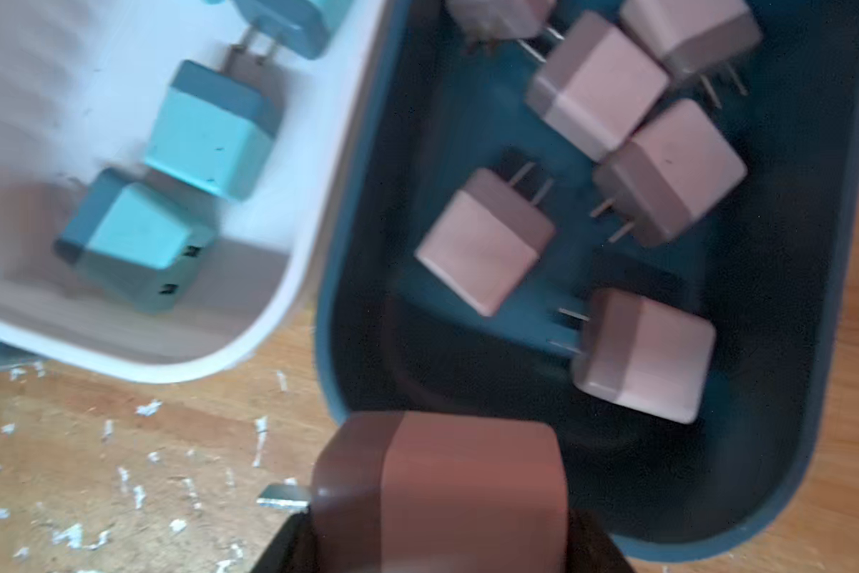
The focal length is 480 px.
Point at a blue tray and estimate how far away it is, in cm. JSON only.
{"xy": [685, 489], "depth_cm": 17.7}
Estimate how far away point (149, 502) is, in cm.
21.5
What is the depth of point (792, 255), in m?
0.174
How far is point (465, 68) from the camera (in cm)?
22.9
